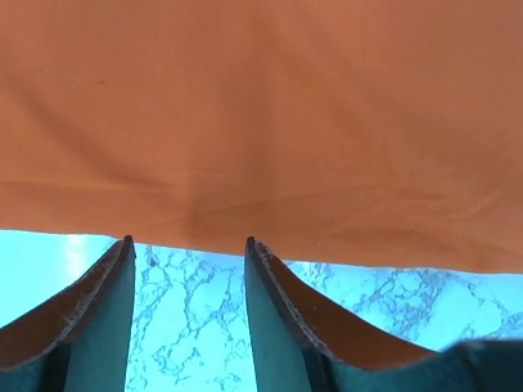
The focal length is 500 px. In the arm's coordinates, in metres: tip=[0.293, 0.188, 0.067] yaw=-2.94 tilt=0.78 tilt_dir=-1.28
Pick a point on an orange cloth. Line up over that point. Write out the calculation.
Orange cloth: pixel (333, 66)
Where the gripper would land: (201, 223)
Offset right in the image: about 0.050 m
Offset up in the image: about 0.061 m
Image right, in the arm's axes = (cos(yaw), sin(yaw)) = (cos(-2.94), sin(-2.94)) = (-0.980, -0.200)
Image up, in the arm's axes = (-sin(yaw), cos(yaw)) = (0.200, -0.980)
Move = offset right * image right + offset up * image up = 0.050 * (-0.980, -0.200) + 0.061 * (0.200, -0.980) = (-0.037, -0.070) m
New position = tip + move = (0.293, 0.188) + (-0.037, -0.070) = (0.256, 0.118) m
Distance to move = sqrt((-0.037)^2 + (-0.070)^2) = 0.079 m
Lined up before the move (within 0.02 m)? 0.079 >= 0.02, so no
